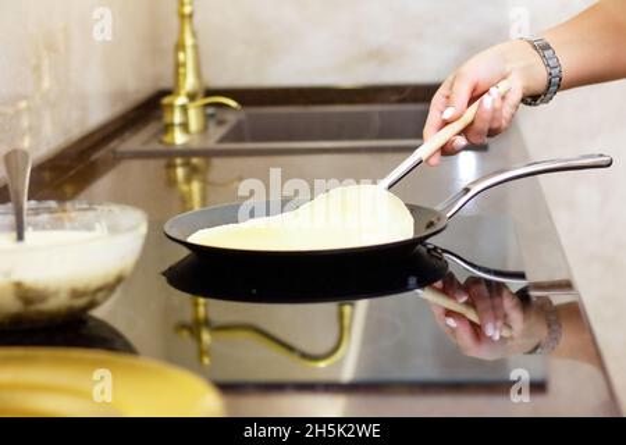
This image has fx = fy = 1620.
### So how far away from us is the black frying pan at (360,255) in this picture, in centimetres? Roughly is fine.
About 131 centimetres from the camera.

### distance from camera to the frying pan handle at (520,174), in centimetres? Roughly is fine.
That's 145 centimetres.

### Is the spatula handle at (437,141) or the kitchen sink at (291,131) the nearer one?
The nearer one is the spatula handle.

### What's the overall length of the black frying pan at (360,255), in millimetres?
About 380 millimetres.

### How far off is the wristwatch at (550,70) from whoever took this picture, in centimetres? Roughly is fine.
It's about 172 centimetres away.

